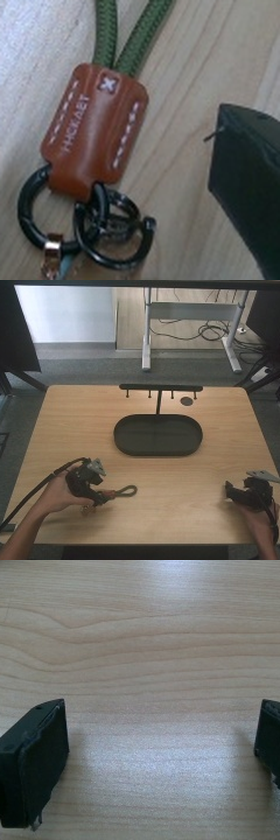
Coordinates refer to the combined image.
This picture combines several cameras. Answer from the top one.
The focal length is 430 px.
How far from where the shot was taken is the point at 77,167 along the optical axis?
12.6 cm

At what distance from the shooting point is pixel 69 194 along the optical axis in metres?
0.128

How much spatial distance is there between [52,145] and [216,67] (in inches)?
2.55

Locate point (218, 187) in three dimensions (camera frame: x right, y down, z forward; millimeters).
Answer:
(19, 12, 113)

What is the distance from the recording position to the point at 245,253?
0.145 meters

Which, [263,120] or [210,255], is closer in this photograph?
[263,120]

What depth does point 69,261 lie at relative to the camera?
127mm

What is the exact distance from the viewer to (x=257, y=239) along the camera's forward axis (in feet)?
0.308

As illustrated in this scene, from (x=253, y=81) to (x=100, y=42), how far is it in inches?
2.19

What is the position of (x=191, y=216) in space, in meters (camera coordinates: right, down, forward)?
(0.016, 0.025, 0.143)

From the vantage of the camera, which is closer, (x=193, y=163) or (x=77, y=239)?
(x=77, y=239)

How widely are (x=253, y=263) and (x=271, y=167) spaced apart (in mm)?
68

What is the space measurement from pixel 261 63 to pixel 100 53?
5.8cm

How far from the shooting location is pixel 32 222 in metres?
0.126

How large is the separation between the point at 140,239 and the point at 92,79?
0.170 feet

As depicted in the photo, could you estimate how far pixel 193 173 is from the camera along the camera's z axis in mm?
146

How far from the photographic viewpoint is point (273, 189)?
87mm

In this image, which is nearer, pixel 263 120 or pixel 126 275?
pixel 263 120

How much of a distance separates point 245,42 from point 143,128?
0.161ft

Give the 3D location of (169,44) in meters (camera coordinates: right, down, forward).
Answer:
(0.009, -0.033, 0.151)

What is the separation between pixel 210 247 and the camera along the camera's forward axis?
14.2 centimetres

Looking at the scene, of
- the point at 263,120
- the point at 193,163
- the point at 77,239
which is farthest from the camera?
the point at 193,163

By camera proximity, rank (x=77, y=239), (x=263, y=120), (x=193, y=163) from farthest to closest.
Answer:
(x=193, y=163)
(x=77, y=239)
(x=263, y=120)
